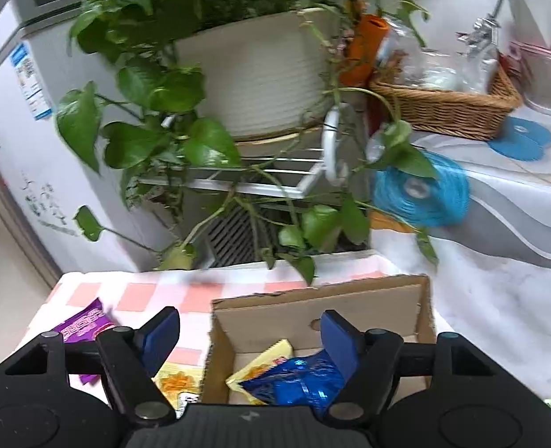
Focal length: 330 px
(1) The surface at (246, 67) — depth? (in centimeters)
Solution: The depth is 28.0 centimeters.
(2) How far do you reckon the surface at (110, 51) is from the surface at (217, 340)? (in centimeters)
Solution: My estimate is 28.1 centimeters.
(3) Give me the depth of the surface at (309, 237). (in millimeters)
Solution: Looks like 307 millimeters.
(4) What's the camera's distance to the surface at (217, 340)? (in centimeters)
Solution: Looks like 28.2 centimeters.
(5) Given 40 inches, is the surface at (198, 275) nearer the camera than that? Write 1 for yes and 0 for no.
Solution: 1
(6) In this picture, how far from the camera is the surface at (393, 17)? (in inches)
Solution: About 12.3 inches from the camera.
